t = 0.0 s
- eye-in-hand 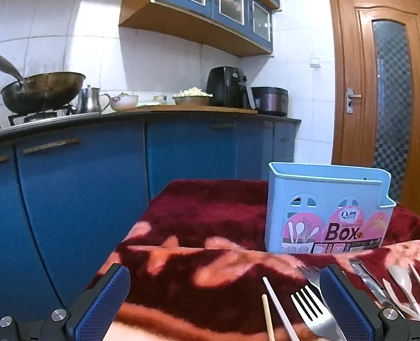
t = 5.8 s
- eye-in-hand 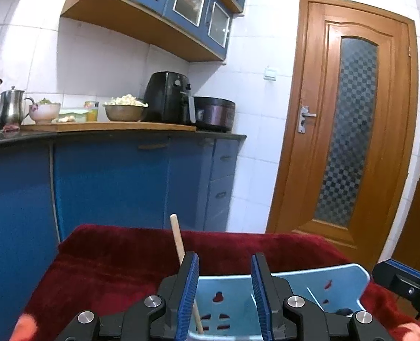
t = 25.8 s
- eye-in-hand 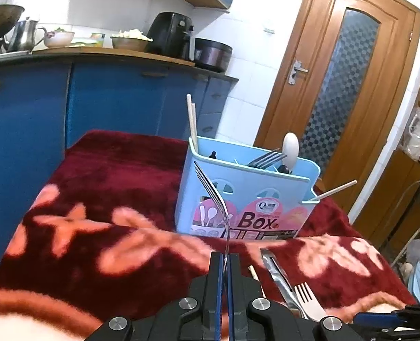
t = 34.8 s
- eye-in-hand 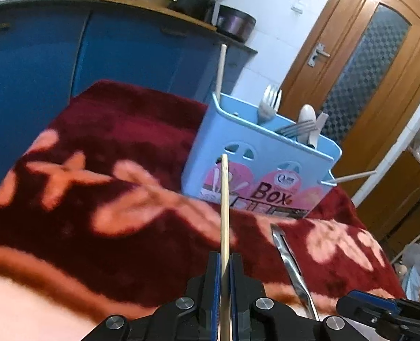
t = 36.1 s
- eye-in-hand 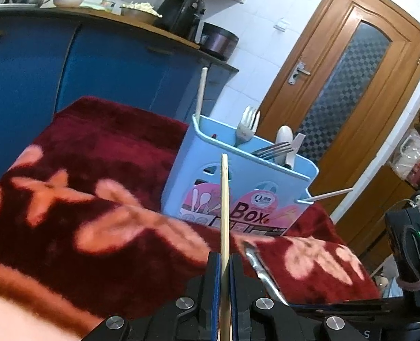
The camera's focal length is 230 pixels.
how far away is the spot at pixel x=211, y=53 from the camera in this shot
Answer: 129.0 cm
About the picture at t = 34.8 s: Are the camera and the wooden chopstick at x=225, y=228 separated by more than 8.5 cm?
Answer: yes
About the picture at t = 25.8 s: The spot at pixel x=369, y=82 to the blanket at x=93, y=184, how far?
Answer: 161.1 cm
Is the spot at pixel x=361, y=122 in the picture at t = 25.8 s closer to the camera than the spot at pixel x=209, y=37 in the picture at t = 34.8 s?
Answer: no
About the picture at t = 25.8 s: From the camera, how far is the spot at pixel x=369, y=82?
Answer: 115.1 cm
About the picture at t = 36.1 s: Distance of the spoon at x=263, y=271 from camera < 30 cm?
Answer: yes
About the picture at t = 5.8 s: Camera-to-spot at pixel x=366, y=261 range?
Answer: 119.0 cm
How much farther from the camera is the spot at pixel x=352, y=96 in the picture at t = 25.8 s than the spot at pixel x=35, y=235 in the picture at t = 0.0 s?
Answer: 82.2 cm
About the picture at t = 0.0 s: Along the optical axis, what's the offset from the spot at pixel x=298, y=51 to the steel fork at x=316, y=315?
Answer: -128.2 cm
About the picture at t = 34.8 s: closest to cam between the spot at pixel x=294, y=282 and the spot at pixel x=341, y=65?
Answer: the spot at pixel x=294, y=282
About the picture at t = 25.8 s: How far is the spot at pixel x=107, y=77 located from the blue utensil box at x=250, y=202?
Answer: 59.9 cm
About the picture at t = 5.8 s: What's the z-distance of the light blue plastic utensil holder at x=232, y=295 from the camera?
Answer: 17.2 cm
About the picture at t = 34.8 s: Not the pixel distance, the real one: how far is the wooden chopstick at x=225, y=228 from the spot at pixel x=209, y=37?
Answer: 101.4 cm
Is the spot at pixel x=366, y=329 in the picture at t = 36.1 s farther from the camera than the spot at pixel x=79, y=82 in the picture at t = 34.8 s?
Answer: no
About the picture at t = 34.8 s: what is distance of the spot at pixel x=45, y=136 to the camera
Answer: 23.6 cm
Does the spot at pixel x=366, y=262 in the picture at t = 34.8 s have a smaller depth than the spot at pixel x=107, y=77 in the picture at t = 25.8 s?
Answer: yes
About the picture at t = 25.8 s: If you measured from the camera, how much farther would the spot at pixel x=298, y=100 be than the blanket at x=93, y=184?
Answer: 109.7 cm
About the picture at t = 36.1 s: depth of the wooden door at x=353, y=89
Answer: 123.1 cm
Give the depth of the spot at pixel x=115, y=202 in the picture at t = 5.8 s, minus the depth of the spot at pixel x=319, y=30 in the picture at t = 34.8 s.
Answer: -50.0 cm
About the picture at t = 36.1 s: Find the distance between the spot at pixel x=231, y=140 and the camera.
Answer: 27.8 cm
